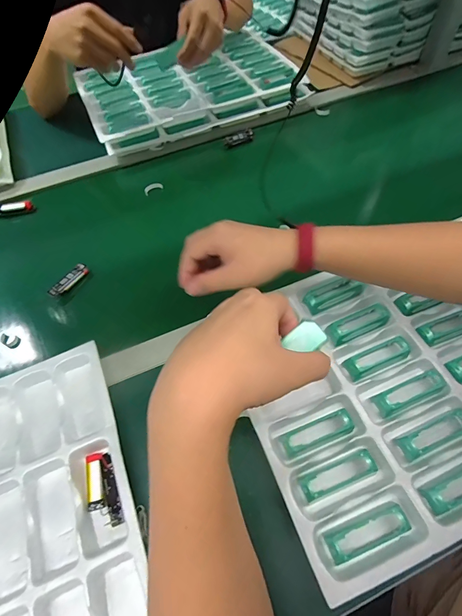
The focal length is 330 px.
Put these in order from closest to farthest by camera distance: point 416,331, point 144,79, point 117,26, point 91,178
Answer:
point 416,331 → point 117,26 → point 91,178 → point 144,79

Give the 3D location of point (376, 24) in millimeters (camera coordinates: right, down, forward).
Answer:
(314, -612, 712)

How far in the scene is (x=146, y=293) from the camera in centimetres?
61.6

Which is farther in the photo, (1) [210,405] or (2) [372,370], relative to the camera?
(2) [372,370]

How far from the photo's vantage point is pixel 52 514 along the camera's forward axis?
34.5cm

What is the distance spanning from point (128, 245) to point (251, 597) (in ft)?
1.753

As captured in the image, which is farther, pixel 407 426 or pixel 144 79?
pixel 144 79

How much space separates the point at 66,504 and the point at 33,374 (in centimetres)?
15.6

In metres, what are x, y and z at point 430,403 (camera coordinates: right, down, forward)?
(0.226, 0.108, 0.373)

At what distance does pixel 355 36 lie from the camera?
72.9 centimetres

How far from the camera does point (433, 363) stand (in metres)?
0.392

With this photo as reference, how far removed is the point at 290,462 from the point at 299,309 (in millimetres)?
187

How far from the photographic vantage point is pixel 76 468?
1.182 feet

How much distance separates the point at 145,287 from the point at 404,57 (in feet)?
2.689

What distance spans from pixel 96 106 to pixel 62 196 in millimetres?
233

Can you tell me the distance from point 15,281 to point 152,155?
0.364 m

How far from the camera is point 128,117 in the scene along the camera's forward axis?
2.223 feet

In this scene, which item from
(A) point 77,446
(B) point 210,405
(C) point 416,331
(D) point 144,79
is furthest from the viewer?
(D) point 144,79

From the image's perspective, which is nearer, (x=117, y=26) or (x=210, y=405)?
(x=210, y=405)

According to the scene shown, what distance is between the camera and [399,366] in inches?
15.68

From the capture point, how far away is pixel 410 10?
0.718 meters

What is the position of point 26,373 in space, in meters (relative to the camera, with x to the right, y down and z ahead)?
(-0.253, 0.081, 0.409)

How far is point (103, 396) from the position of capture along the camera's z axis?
39.9 centimetres
